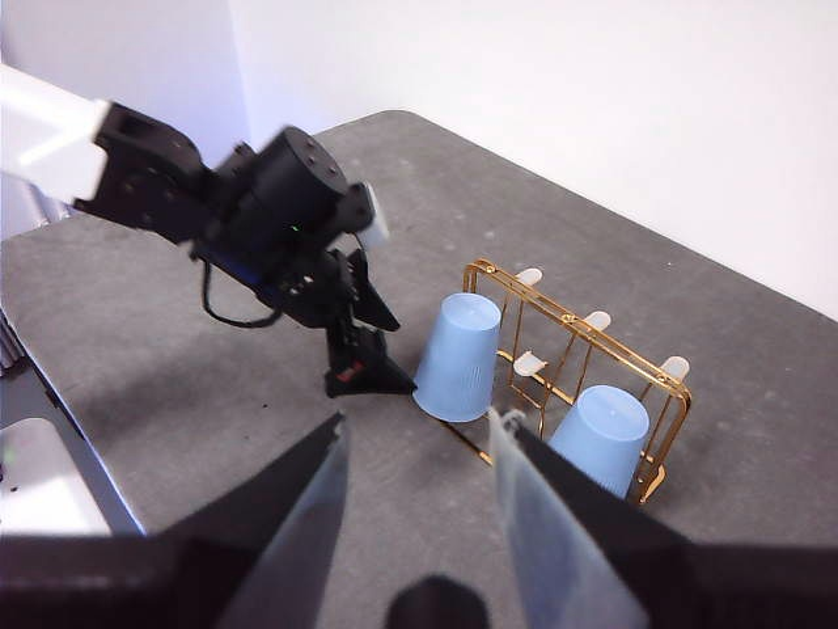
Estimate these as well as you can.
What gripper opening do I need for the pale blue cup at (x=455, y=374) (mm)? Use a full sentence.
Width-wise, the pale blue cup at (x=455, y=374) comes in at 67 millimetres.
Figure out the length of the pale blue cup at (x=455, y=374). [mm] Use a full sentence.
The estimated length of the pale blue cup at (x=455, y=374) is 126 millimetres.
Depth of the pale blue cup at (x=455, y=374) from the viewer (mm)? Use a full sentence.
The pale blue cup at (x=455, y=374) is at a depth of 541 millimetres.
